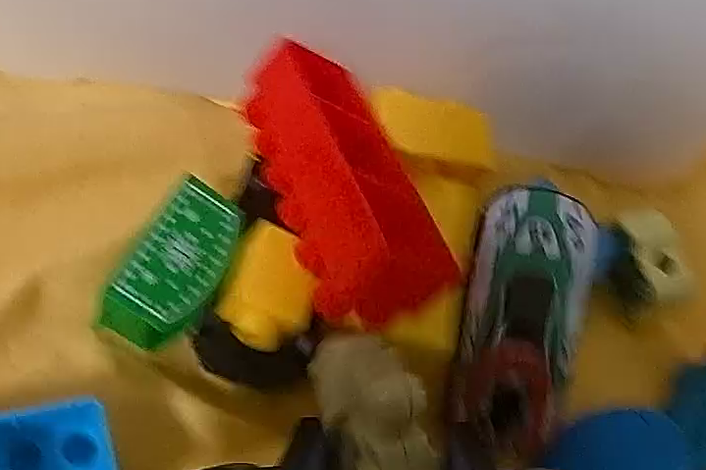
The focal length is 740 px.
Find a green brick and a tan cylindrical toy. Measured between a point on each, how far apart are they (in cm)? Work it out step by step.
Green brick: at (172, 266), depth ≈ 15.5 cm
Tan cylindrical toy: at (378, 393), depth ≈ 14.0 cm
Offset across the image ≈ 5.1 cm
Depth offset = 15.5 - 14.0 = 1.5 cm
Distance = √(offset across the image² + depth offset²) = √(5.1² + 1.5²) = 5.3 cm
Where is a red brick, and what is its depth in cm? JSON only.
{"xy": [339, 187], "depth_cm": 14.9}
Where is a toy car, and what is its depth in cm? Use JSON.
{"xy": [525, 286], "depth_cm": 17.1}
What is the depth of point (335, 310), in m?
0.150
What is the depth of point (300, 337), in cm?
16.0
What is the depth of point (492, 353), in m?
0.166
